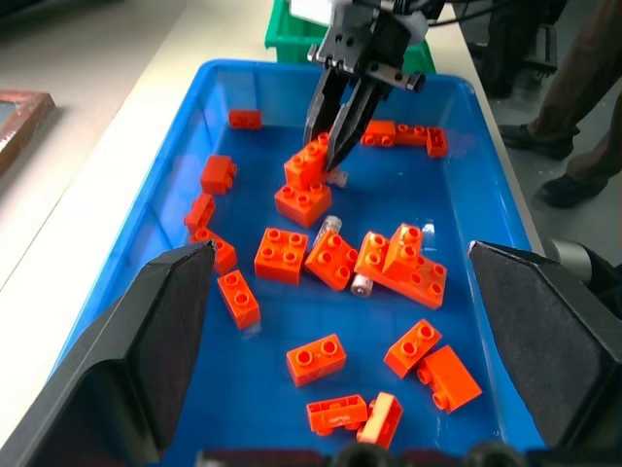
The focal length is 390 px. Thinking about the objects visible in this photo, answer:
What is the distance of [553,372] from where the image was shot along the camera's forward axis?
0.068m

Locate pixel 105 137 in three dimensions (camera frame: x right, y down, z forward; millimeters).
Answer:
(-182, -87, 332)

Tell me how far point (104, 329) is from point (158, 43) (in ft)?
1.550

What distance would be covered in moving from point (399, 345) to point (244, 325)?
8.8 cm

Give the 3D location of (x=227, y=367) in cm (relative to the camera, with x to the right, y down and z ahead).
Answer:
(-4.7, 7.2, 20.9)

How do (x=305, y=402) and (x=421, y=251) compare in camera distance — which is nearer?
(x=305, y=402)

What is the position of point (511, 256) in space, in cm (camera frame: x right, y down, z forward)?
(4.4, 0.4, 8.4)

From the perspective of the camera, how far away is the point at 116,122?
345mm

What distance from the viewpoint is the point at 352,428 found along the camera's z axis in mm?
186

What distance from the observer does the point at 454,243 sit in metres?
0.267

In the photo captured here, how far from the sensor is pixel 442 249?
0.265 metres

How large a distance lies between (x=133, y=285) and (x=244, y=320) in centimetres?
15.3

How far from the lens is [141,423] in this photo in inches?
2.55

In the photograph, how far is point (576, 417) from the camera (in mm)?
62

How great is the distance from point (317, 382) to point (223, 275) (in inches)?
3.44

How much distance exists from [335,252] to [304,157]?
0.239 ft

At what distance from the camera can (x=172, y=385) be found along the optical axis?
7.1 cm

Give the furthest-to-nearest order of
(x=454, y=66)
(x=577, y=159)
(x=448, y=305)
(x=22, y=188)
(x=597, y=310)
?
(x=577, y=159) → (x=454, y=66) → (x=22, y=188) → (x=448, y=305) → (x=597, y=310)

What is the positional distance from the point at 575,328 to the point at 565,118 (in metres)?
1.592

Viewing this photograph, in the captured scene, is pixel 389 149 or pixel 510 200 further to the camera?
pixel 389 149

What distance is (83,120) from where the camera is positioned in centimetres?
34.8

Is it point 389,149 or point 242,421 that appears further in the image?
point 389,149

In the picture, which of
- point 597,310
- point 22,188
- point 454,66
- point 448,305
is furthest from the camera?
point 454,66
